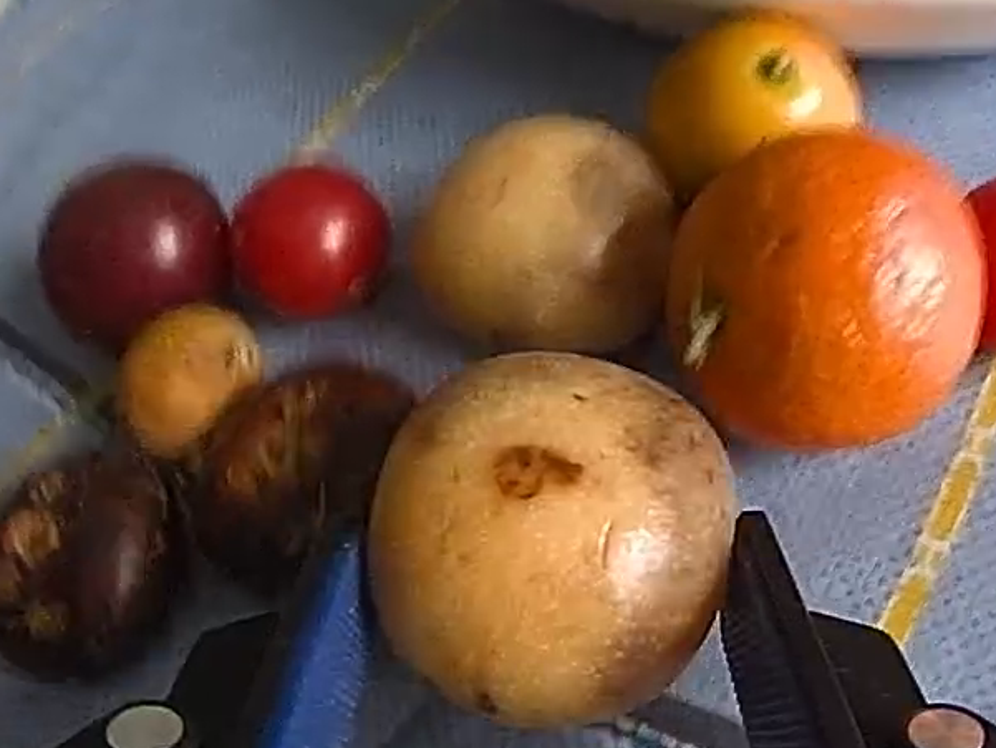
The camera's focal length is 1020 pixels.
Q1. Would a person facing the camera see the tan fruit at (554, 538) to the left of the orange at (827, 289)?
A1. No.

Q2. When the tan fruit at (554, 538) is spotted after the orange at (827, 289) during a straight side-to-side glance across the photo, toward which side, right or left, is the glance moving?
A2. Left.

